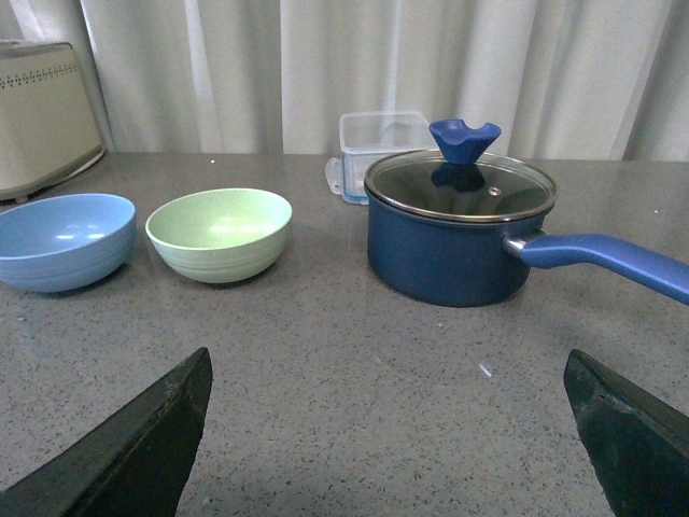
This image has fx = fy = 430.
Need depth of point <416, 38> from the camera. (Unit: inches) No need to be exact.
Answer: Approximately 26 in.
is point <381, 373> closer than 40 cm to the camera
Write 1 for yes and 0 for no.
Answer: 1
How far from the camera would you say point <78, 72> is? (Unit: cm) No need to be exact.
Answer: Approximately 66 cm.
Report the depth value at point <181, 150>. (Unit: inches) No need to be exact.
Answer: Approximately 30 in.
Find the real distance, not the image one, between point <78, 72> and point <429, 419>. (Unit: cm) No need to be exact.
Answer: Approximately 73 cm.
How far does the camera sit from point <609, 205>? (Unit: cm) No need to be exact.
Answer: Approximately 57 cm.
